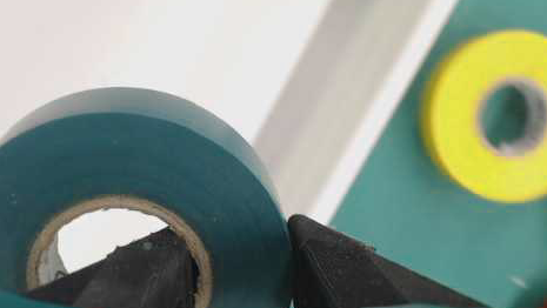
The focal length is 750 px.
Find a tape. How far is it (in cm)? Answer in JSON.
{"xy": [526, 168], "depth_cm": 33.8}
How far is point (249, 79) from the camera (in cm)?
34.7
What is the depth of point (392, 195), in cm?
35.4
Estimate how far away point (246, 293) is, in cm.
15.2
